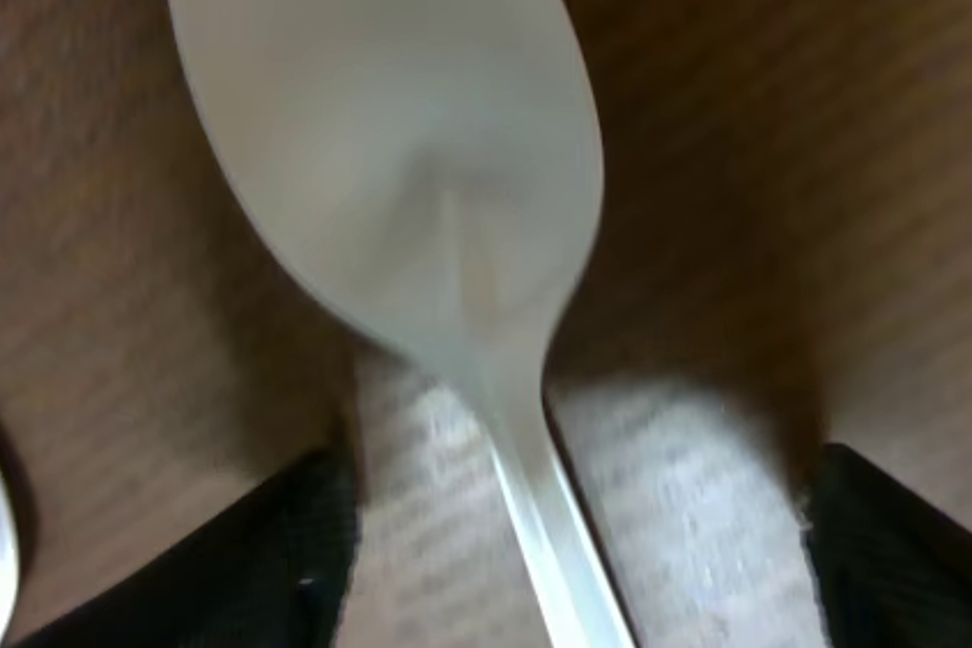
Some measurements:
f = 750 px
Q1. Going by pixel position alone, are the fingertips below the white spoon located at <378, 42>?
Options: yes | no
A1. yes

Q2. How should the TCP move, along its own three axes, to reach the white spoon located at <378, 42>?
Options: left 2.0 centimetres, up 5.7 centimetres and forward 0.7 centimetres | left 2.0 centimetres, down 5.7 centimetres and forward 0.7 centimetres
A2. left 2.0 centimetres, up 5.7 centimetres and forward 0.7 centimetres

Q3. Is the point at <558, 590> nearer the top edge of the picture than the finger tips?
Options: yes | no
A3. no

